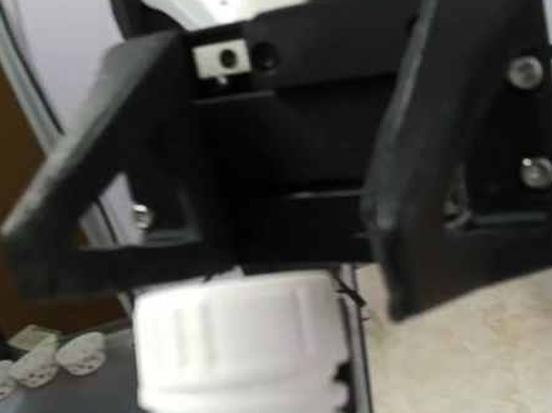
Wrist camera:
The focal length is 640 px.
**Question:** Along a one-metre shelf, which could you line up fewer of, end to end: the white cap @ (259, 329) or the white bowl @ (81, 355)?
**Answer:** the white bowl

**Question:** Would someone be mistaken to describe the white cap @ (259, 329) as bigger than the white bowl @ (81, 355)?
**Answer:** yes

